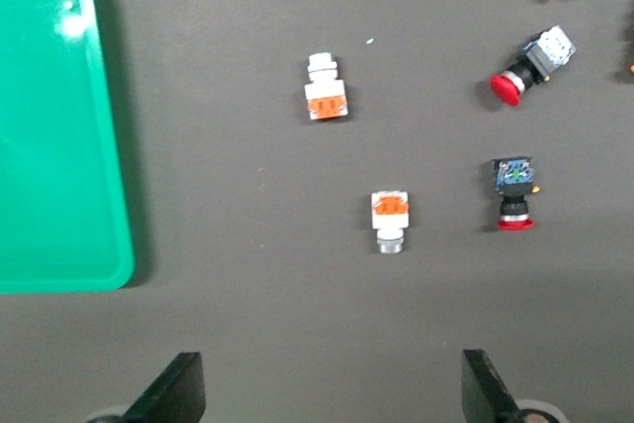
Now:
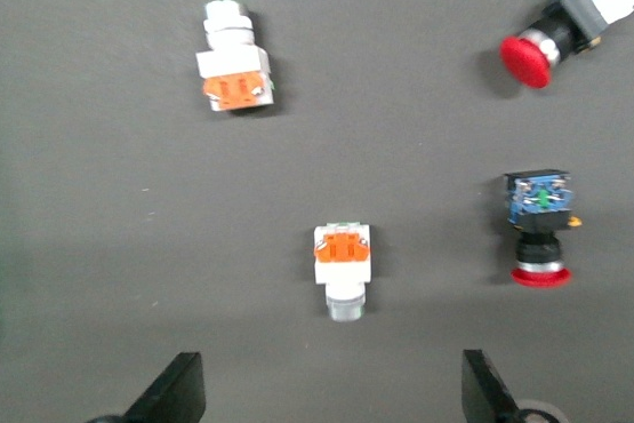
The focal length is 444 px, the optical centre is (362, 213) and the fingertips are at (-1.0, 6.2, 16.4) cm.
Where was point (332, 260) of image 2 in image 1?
[384, 213]
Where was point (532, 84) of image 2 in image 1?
[509, 103]
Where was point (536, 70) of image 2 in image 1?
[511, 95]
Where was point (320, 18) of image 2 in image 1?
[376, 61]
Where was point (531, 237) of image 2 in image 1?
[509, 199]
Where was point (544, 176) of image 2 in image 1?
[517, 160]
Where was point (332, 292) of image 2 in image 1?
[382, 234]
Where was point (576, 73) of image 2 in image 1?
[536, 96]
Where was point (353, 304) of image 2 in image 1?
[395, 242]
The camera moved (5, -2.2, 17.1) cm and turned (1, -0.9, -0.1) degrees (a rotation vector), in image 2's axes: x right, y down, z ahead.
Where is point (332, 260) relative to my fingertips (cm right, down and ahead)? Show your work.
In image 1: (384, 213)
Lens distortion: small
Corrected for the turn = (384, 213) rotated by (-1, 0.9, 0.1) degrees = (391, 221)
Disparity in x = 391 − 332 = 59 px
Pixels from centre = 391 − 362 = 29 px
Depth = (focal length × move right − pixels from centre × move ahead) / disparity = (444 × 5 − 29 × 17.1) / 59 = (2220 − 495.9) / 59 = 1724.1 / 59 = 29.2 cm
Right of the camera = (x − centre x) × depth / focal length = (332 − 362) × 29.2 / 444 = -2.0 cm
Down from the camera = (y − centre y) × depth / focal length = (260 − 213) × 29.2 / 444 = 3.1 cm
From the fingertips = (right, down, depth) − fingertips = (-2.0, 3.1, 29.2) − (-1.0, 6.2, 16.4) = (-1.0, -3.1, 12.8) cm
Between the fingers? no
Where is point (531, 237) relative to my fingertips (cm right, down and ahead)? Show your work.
In image 1: (509, 199)
Lens distortion: small
Corrected for the turn = (509, 199) rotated by (-1, 0.9, 0.1) degrees = (517, 207)
Disparity in y = 207 − 237 = -30 px
Pixels from centre = 207 − 213 = -6 px
Depth = (focal length × move down − pixels from centre × move ahead) / disparity = (444 × (-2.2) − (-6) × 17.1) / (-30) = (-976.8 − (-102.6)) / (-30) = -874.2 / (-30) = 29.1 cm
Right of the camera = (x − centre x) × depth / focal length = (531 − 362) × 29.1 / 444 = 11.1 cm
Down from the camera = (y − centre y) × depth / focal length = (237 − 213) × 29.1 / 444 = 1.6 cm
From the fingertips = (right, down, depth) − fingertips = (11.1, 1.6, 29.1) − (-1.0, 6.2, 16.4) = (12.1, -4.6, 12.7) cm
Between the fingers? no
